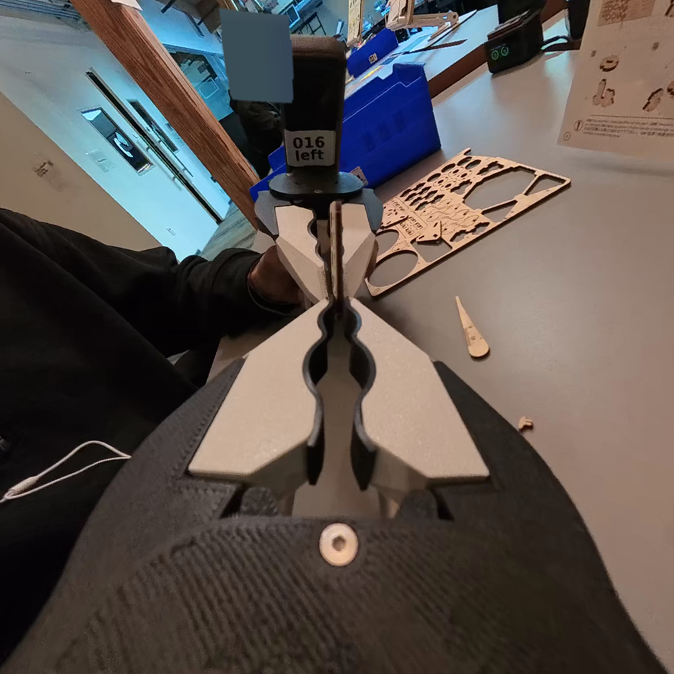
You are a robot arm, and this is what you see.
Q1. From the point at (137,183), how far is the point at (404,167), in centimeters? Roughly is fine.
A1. Approx. 463 centimeters

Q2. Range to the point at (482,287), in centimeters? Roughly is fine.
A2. Approx. 23 centimeters

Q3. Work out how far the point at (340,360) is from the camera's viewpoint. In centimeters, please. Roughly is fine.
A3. Approx. 26 centimeters

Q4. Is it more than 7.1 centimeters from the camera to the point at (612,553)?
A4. Yep

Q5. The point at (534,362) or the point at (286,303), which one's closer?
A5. The point at (534,362)

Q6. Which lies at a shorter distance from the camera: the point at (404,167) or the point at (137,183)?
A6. The point at (404,167)

